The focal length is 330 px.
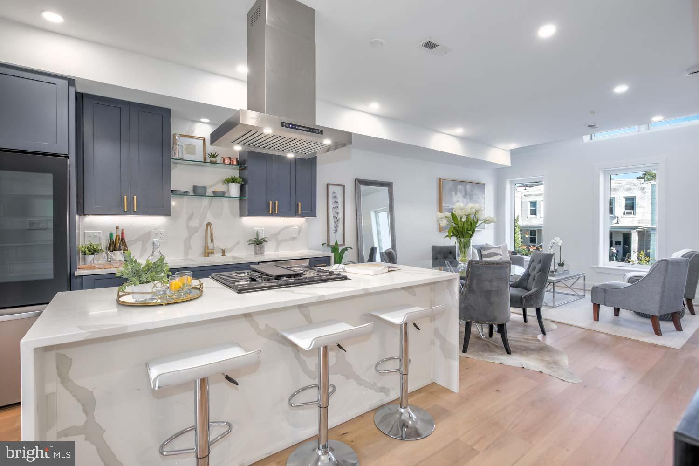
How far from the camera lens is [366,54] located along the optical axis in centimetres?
285

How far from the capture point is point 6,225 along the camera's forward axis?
2303mm

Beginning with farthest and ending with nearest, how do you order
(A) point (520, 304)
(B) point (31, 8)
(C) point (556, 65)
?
(A) point (520, 304), (C) point (556, 65), (B) point (31, 8)

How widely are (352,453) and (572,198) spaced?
6375 mm

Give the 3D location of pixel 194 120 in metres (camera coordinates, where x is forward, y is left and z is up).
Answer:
(3.70, 1.73, 1.25)

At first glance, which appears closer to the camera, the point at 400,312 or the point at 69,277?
the point at 400,312

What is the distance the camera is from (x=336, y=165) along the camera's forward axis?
194 inches

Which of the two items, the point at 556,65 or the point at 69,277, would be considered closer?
the point at 69,277

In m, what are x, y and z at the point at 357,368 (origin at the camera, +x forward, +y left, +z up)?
(2.24, -0.05, -0.91)

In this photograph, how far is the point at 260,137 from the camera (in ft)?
7.45

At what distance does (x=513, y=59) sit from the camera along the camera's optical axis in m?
2.96

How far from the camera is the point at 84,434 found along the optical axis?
4.55 feet

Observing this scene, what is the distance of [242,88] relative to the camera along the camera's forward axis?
11.1 ft

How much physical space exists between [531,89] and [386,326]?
10.0 ft

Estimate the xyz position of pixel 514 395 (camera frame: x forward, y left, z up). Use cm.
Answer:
(249, -123, -122)

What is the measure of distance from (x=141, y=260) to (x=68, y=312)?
231cm

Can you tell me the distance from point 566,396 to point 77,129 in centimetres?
450

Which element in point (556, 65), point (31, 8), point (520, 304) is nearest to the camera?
point (31, 8)

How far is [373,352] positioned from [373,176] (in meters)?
3.49

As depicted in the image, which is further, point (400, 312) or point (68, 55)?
point (68, 55)

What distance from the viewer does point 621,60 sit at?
2.96 m

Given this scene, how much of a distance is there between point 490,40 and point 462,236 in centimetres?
179

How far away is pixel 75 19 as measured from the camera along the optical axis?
7.77ft
